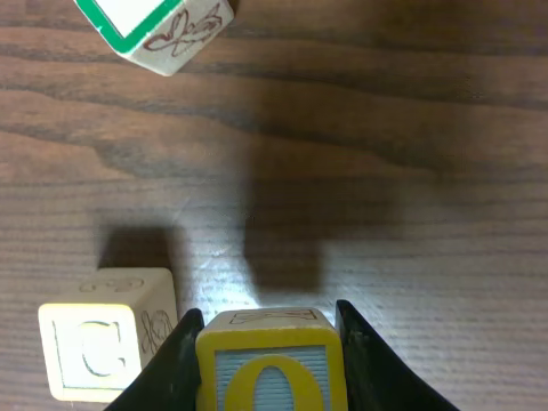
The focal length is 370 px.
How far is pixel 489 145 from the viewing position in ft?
0.367

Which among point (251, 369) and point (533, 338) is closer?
point (251, 369)

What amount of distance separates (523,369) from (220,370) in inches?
4.12

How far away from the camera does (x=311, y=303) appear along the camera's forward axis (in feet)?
0.411

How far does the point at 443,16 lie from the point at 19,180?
149mm

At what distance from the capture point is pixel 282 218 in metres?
0.122

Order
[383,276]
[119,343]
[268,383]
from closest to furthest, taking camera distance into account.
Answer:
[268,383], [119,343], [383,276]

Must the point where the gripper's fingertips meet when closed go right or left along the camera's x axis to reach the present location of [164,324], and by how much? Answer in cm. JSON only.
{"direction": "left", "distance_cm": 3.2}

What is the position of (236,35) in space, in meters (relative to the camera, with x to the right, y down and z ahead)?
(-0.012, -0.052, 0.114)

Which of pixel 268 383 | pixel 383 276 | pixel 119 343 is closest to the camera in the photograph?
pixel 268 383

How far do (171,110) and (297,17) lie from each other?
0.159 feet

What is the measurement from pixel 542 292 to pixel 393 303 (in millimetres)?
45

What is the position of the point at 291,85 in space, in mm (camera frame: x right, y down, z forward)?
(5, -37, 114)

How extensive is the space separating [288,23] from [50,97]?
0.273ft

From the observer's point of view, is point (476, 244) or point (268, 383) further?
point (476, 244)

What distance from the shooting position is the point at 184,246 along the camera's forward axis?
0.415 feet

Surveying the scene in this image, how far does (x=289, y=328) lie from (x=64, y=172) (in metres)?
0.099

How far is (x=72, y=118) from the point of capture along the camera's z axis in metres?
0.123

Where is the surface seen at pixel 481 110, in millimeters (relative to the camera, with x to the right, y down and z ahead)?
(61, -28, 110)

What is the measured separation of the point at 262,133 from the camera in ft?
0.386

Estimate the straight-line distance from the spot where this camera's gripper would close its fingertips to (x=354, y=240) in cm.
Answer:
4.5

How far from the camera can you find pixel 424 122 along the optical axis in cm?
11.3

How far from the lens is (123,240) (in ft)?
0.421

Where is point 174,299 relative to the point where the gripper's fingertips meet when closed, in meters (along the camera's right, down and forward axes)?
(-0.031, -0.001, 0.034)

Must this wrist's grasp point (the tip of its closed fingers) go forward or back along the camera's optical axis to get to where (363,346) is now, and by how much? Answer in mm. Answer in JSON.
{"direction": "back", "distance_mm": 23}

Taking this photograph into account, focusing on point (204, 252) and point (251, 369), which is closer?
point (251, 369)

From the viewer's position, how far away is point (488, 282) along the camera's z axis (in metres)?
0.118
